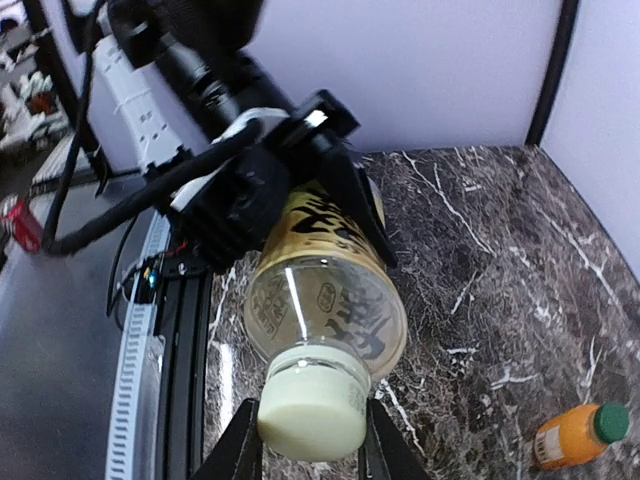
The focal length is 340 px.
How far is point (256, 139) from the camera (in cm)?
11.9
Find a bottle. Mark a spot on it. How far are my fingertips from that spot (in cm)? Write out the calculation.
Where the fingertips would meet: at (311, 414), depth ~ 9.4 cm
Bottle: at (325, 317), depth ~ 11.2 cm
Ahead = object depth - fingertip depth = 11.2 - 9.4 = 1.8 cm
Right of the fingertips ~ 0.5 cm
Down from the fingertips ~ -2.6 cm
Total distance = sqrt(ahead**2 + right**2 + down**2) = sqrt(1.8**2 + 0.5**2 + (-2.6)**2) = 3.2 cm
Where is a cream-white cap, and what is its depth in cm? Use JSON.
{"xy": [312, 412], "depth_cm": 7.9}
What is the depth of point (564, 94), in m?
0.56
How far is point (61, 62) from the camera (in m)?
0.46
